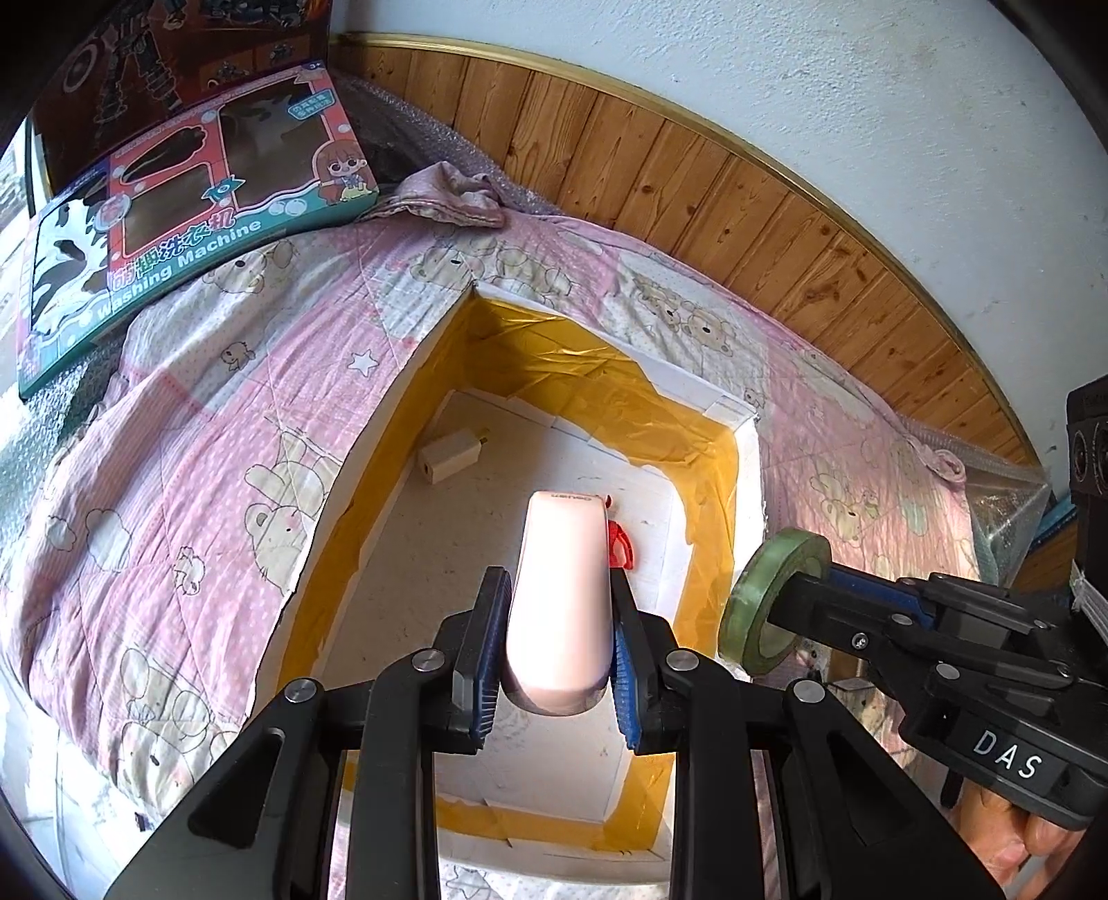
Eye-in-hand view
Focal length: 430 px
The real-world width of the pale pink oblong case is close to 2.5 centimeters.
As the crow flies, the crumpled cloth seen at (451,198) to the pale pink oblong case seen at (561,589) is 48.9 centimeters.
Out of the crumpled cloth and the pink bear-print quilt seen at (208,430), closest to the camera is the pink bear-print quilt.
